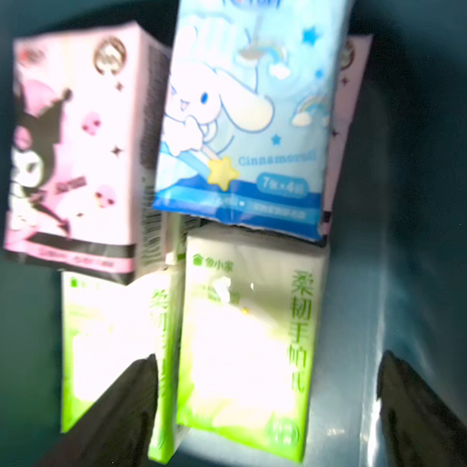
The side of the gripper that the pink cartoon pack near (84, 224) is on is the left.
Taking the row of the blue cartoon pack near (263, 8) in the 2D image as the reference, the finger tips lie below it.
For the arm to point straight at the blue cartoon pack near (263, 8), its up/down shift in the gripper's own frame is 3.5 inches up.
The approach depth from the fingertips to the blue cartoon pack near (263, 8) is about 1.6 inches.
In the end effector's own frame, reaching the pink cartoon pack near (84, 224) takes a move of 2.2 inches left, 1.3 inches up and 0.9 inches forward.
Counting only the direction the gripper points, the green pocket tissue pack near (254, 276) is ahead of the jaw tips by 1.2 inches.
